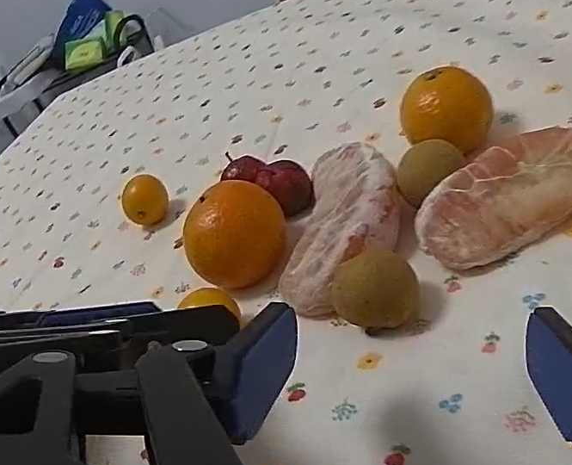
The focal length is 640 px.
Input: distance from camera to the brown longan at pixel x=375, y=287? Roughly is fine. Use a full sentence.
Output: From the viewpoint of this photo, the brown longan at pixel x=375, y=287 is 202 millimetres away.
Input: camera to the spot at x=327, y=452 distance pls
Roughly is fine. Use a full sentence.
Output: The range from the camera to the spot at x=327, y=452 is 185 millimetres.
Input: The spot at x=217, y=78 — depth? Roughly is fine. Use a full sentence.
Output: Looking through the camera, the spot at x=217, y=78 is about 478 millimetres away.
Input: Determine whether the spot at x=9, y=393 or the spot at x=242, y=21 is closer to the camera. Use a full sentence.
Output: Depth-wise, of the spot at x=9, y=393 and the spot at x=242, y=21, the nearer is the spot at x=9, y=393.
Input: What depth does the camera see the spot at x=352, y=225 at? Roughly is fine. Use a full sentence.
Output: The spot at x=352, y=225 sits 228 millimetres from the camera.
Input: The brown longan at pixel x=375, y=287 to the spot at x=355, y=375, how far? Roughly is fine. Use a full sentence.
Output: The actual distance between the brown longan at pixel x=375, y=287 and the spot at x=355, y=375 is close to 30 millimetres.
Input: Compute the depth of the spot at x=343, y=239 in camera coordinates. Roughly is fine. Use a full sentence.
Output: The estimated depth of the spot at x=343, y=239 from the camera is 225 millimetres.
